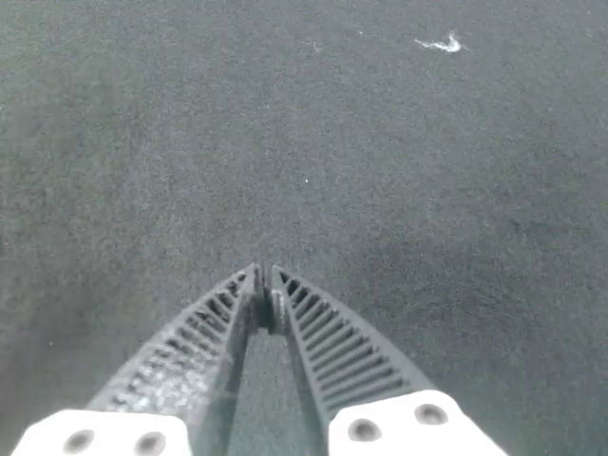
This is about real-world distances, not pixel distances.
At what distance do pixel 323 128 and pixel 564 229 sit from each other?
0.119 metres

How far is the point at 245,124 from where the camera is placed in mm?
223

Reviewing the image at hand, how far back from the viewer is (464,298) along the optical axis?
181 millimetres

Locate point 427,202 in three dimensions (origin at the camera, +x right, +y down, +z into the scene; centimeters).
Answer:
(6.0, -0.9, 19.9)

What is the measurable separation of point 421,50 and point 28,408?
0.250 metres

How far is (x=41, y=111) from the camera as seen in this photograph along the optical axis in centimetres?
23.4

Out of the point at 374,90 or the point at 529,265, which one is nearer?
the point at 529,265

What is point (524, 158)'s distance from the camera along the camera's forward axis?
0.205 m

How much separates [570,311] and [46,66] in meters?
0.292

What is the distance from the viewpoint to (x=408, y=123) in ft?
0.710

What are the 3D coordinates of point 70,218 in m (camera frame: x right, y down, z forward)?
(-0.109, -0.001, 0.208)

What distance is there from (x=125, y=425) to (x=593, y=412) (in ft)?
0.559

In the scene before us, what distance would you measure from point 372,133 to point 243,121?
0.067 metres

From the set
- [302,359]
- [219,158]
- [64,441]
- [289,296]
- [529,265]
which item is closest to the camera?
[64,441]

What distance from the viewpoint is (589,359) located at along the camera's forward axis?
6.68 inches

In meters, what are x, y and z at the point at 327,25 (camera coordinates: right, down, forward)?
(0.016, -0.111, 0.245)

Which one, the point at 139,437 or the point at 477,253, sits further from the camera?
the point at 477,253

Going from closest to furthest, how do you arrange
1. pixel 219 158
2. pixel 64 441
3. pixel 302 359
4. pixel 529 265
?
1. pixel 64 441
2. pixel 302 359
3. pixel 529 265
4. pixel 219 158

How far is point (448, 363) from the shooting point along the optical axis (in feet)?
0.565

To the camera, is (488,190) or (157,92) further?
(157,92)

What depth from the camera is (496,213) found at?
19.5 cm

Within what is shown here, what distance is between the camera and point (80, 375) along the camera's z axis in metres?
0.179

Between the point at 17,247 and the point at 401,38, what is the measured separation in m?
0.222
